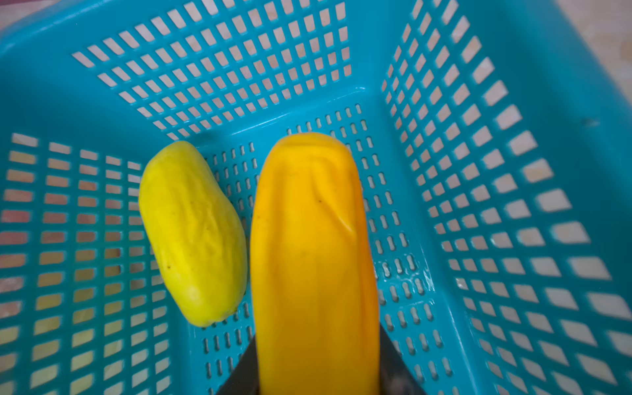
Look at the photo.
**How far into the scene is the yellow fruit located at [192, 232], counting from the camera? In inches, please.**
5.4

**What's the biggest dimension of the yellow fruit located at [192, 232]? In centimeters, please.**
11.5

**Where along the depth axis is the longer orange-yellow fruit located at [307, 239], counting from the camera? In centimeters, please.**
6.0

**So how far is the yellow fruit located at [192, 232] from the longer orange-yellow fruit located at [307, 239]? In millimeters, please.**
108

